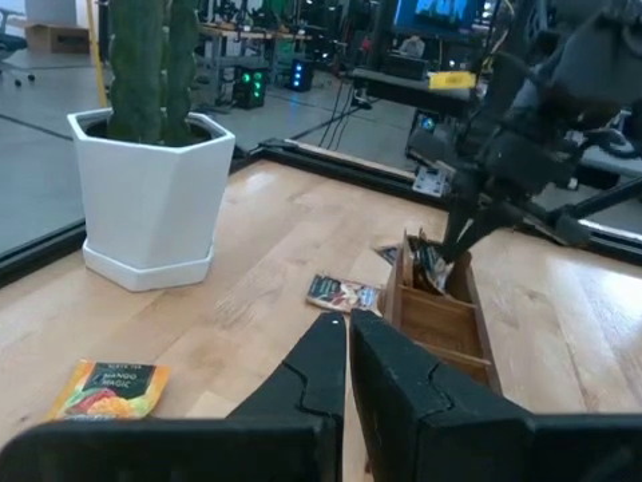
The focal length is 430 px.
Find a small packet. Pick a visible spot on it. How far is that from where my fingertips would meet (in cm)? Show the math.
Where the fingertips would meet: at (343, 321), depth ≈ 11.0 cm
Small packet: at (114, 390), depth ≈ 28.4 cm
Forward = object depth - fingertip depth = 28.4 - 11.0 = 17.4 cm
Right of the fingertips ≈ -13.5 cm
Down from the fingertips ≈ 7.6 cm
Total distance = √(forward² + right² + down²) = √(17.4² + (-13.5)² + 7.6²) = 23.3 cm
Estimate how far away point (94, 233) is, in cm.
37.8
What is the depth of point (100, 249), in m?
0.385
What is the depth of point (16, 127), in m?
2.907
